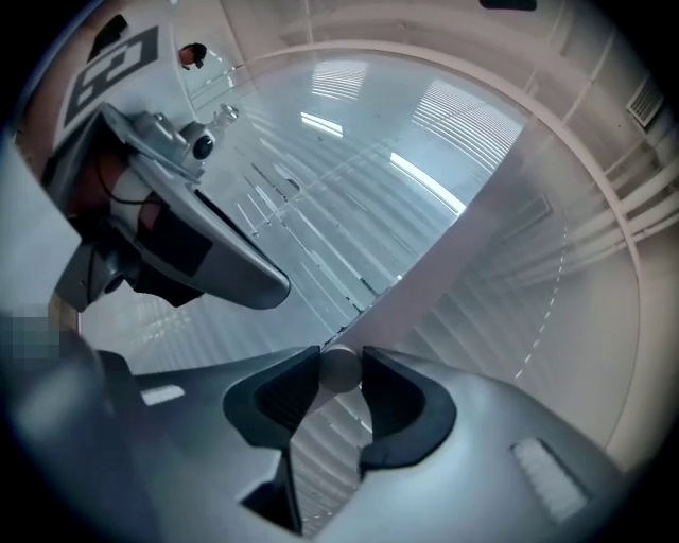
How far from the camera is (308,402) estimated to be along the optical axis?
0.279ft

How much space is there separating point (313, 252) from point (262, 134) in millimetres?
285

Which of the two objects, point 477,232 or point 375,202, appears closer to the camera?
point 477,232

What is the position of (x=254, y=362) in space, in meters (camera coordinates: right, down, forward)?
(-0.041, 0.044, 0.063)

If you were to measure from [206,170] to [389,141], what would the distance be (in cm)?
33.6

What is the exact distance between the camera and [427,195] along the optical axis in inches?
6.89

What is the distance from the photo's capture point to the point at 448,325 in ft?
0.432

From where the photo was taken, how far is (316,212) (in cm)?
17.8

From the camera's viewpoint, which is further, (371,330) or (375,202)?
(375,202)

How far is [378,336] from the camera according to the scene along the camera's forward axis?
10.7cm

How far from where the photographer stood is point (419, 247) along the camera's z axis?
15.7 cm

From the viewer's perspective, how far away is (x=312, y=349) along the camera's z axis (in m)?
0.093

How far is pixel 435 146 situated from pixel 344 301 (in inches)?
10.83

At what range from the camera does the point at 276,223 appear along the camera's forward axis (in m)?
0.178

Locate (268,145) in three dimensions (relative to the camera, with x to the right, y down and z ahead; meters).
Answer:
(-0.125, -0.214, 0.225)

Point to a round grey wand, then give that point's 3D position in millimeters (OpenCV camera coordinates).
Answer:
(340, 373), at (-1, 71, 96)

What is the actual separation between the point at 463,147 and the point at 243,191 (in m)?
0.363
